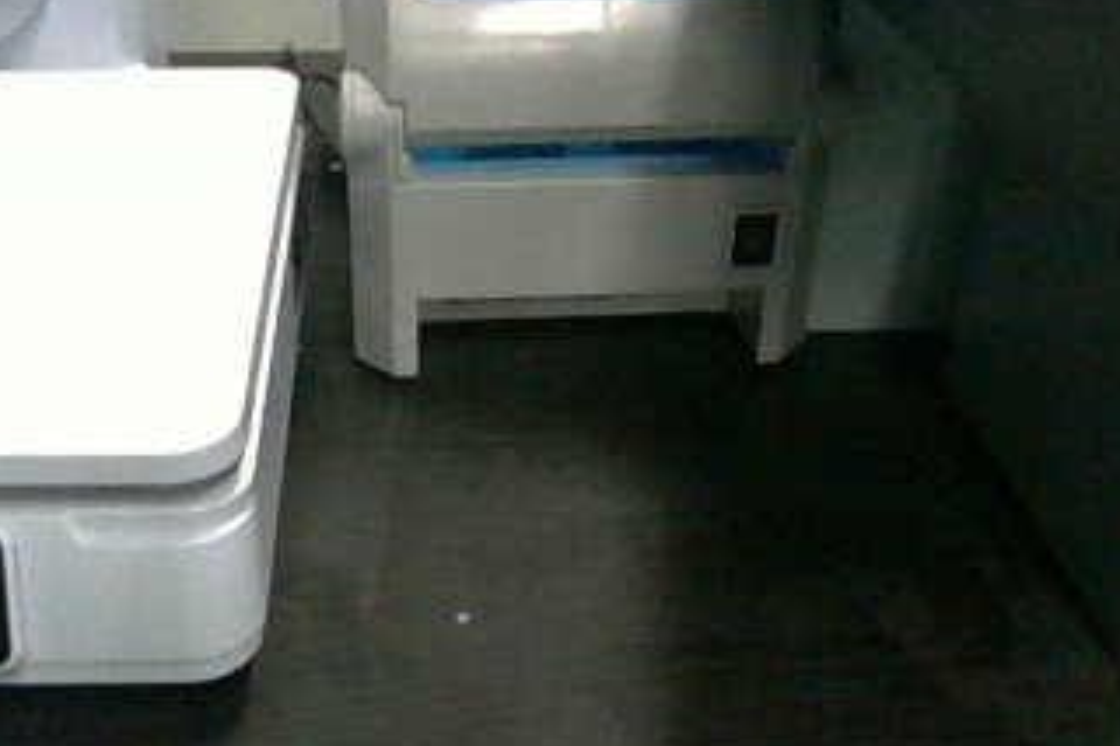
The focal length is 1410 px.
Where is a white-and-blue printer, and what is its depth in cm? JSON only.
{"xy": [593, 89], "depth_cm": 48.3}
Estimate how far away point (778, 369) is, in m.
0.542
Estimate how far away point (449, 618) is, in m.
0.427
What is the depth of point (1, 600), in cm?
35.7
